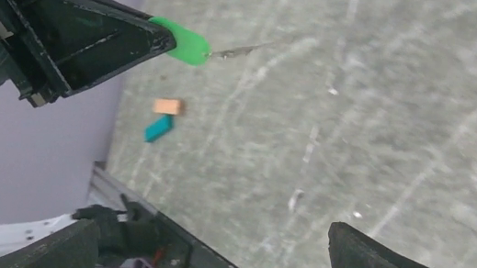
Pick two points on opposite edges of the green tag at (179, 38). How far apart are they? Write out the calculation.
Physical size ~ 2.1 cm
Opposite edges: (171, 55), (185, 27)
Size in the image = sqrt((185 - 171)**2 + (55 - 27)**2) = 31 px
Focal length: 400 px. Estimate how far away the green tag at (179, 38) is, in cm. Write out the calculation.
Depth = focal length * physical size / size in the image = 400 * 2.1 / 31 = 27.1 cm
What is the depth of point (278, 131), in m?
0.511
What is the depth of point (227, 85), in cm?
59.1
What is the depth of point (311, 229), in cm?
46.5
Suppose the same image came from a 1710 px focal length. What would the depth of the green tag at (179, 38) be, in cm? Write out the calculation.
Depth = focal length * physical size / size in the image = 1710 * 2.1 / 31 = 115.8 cm
